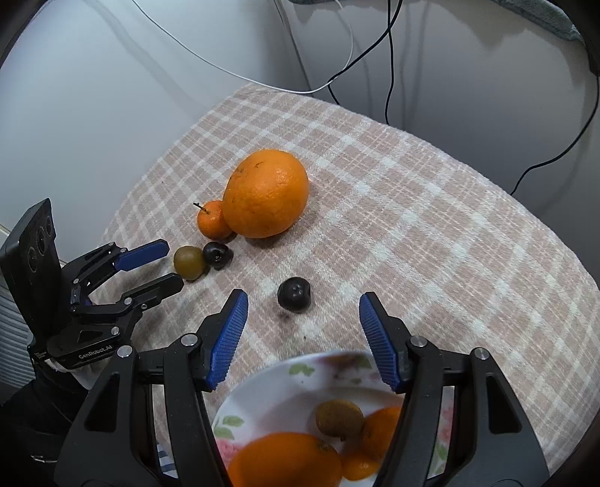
The estimated width of the lone dark plum is 24 millimetres.
The actual distance between the lone dark plum at pixel column 294, row 294 and the brownish-green fruit at pixel column 339, row 417 is close to 87 millimetres.
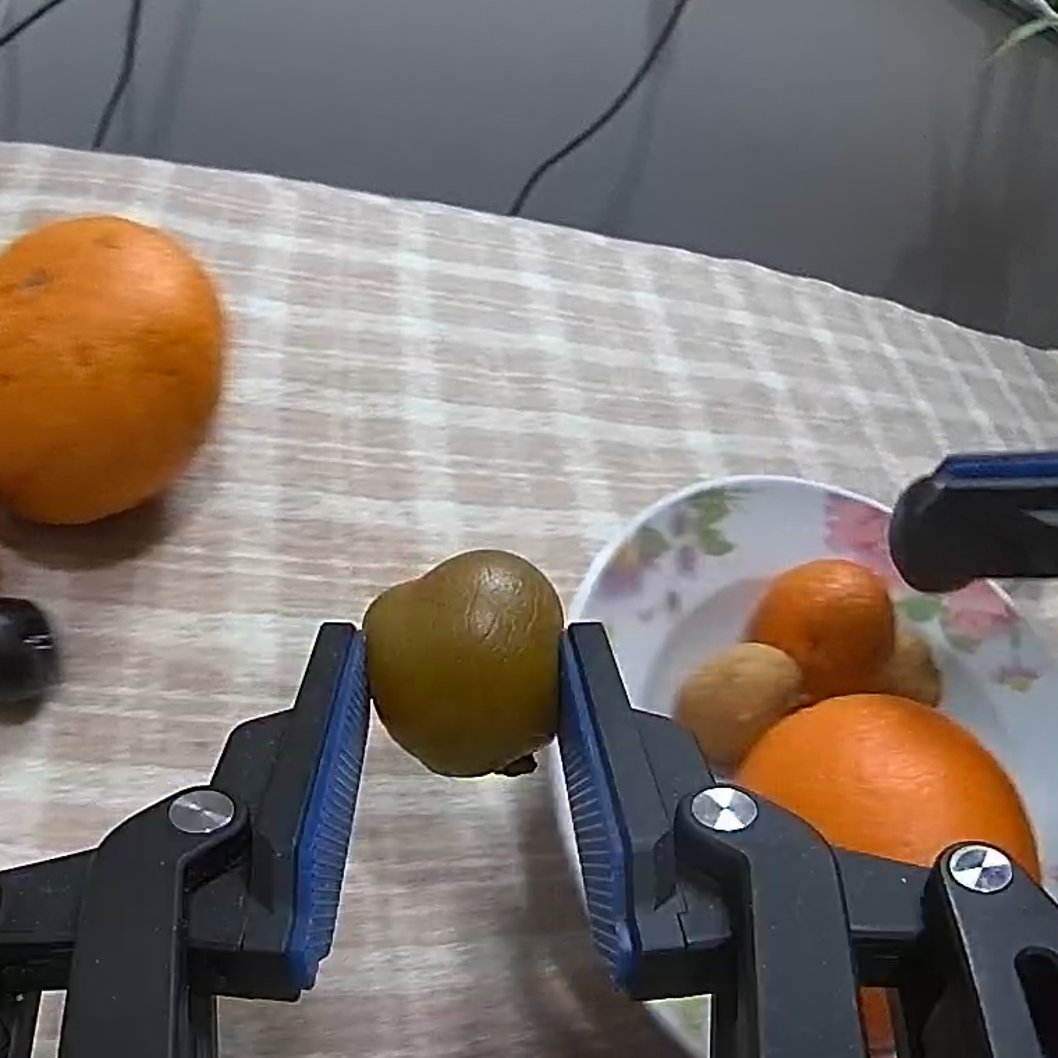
The estimated width of the brownish-green kiwi is 27 millimetres.
The actual distance between the plate at pixel column 648, row 535 and the brownish-green kiwi at pixel column 467, row 660 is close to 102 millimetres.
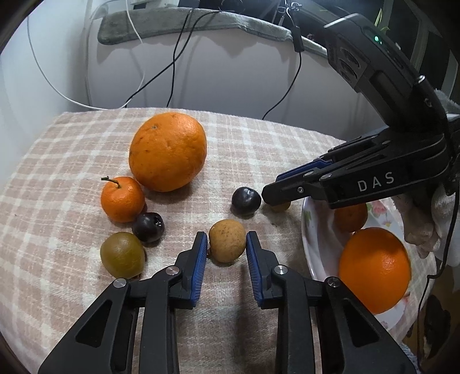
The estimated width of the tan round fruit at pixel column 227, row 240 is 24 millimetres.
The actual distance between the stemmed mandarin at pixel column 122, row 198 and the floral plate at pixel column 309, row 230 is close to 142 millimetres.
